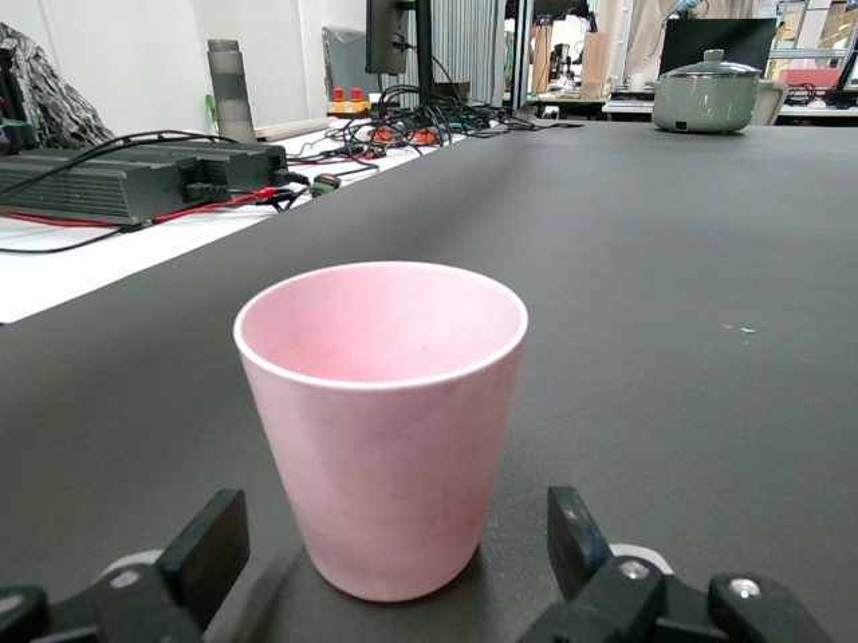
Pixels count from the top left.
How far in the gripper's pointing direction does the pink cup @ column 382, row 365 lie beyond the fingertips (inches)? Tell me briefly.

Approx. 0.6 inches.

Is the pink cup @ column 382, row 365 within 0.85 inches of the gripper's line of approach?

No

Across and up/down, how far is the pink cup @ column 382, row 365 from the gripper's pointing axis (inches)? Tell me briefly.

You'd move 0.3 inches to the left and 1.9 inches up.

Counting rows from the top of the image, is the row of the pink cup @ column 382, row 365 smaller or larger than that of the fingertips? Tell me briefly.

The row number is smaller for the pink cup @ column 382, row 365.

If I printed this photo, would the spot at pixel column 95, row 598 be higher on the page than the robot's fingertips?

No.

